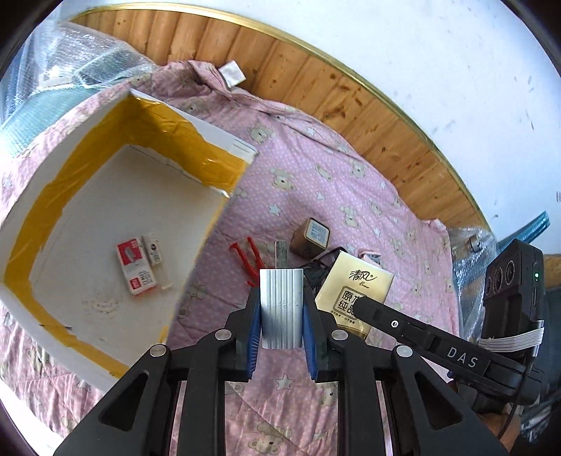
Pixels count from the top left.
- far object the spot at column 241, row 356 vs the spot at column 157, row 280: the spot at column 157, row 280
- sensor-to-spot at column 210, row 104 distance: 42.5 cm
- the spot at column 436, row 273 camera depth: 57.6 cm
